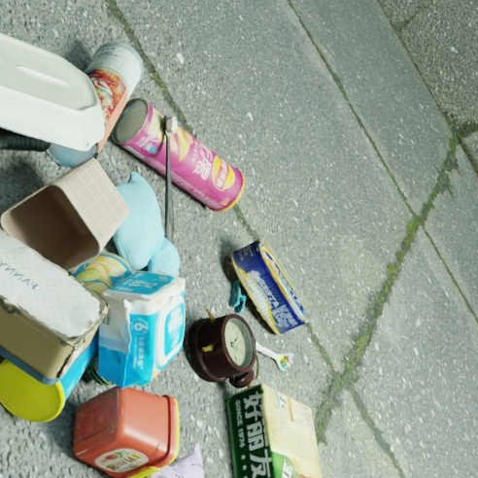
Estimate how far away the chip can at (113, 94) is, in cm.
112.3
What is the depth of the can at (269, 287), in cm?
128.6
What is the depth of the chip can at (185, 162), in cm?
123.3
